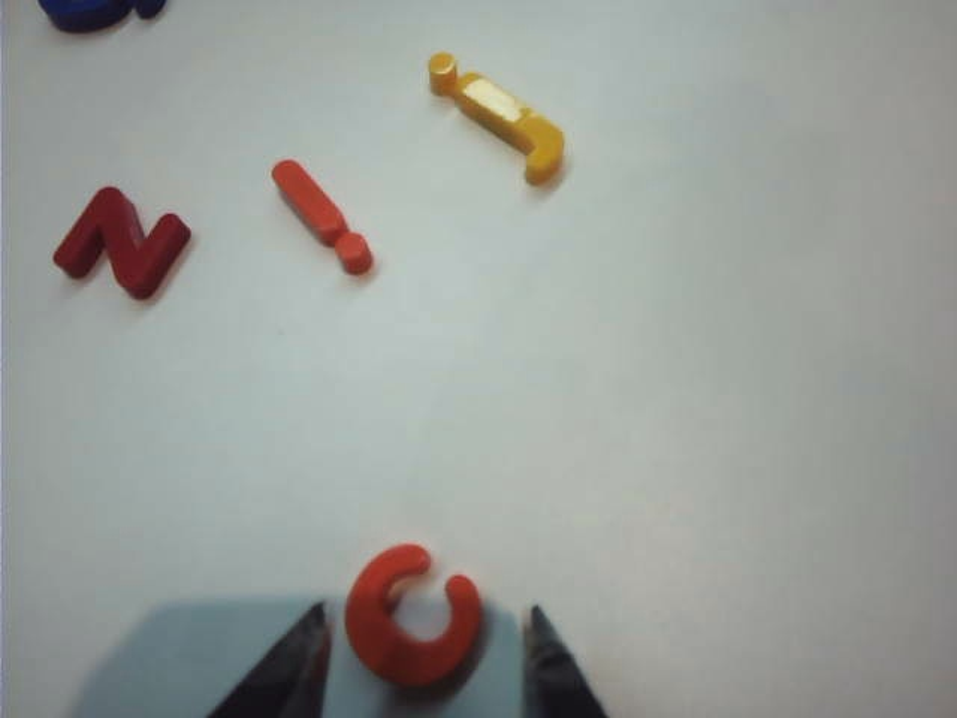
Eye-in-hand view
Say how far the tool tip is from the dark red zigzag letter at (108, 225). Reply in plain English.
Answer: The straight-line distance between the gripper tips and the dark red zigzag letter at (108, 225) is 11.6 centimetres.
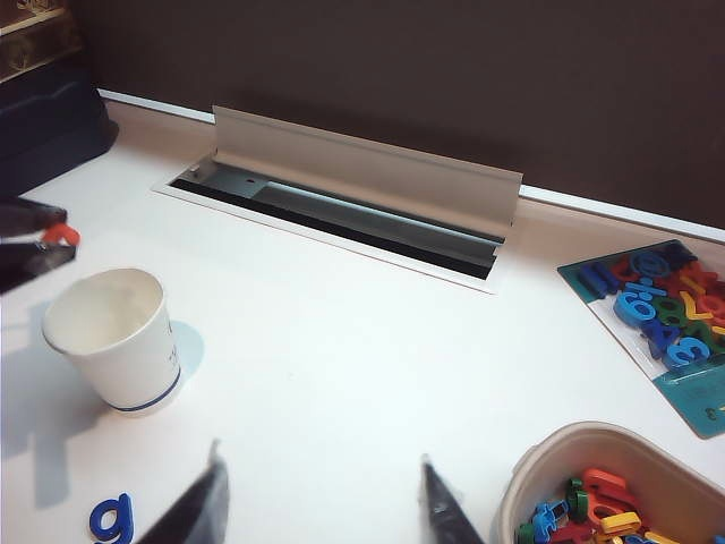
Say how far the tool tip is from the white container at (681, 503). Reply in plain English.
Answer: The straight-line distance between the gripper tips and the white container at (681, 503) is 27.3 centimetres.
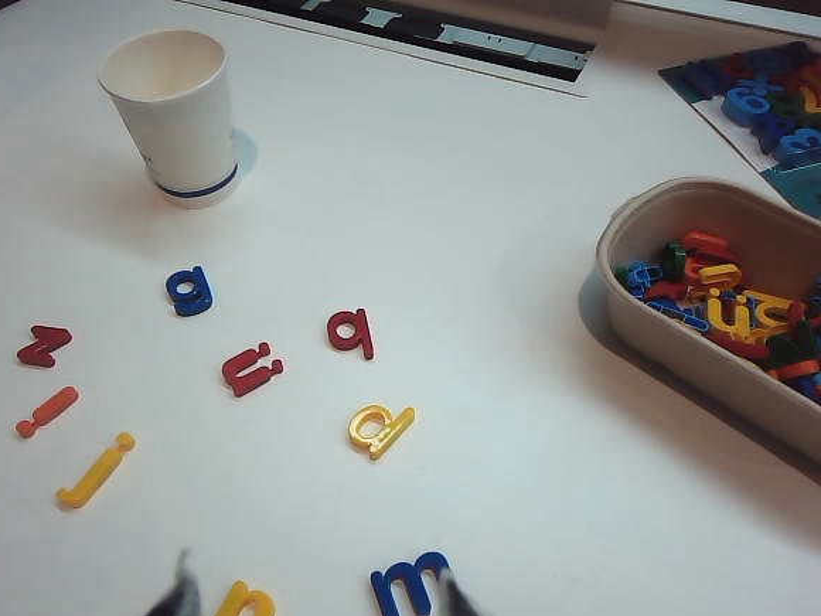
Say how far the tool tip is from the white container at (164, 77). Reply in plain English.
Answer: The straight-line distance between the gripper tips and the white container at (164, 77) is 38.7 centimetres.
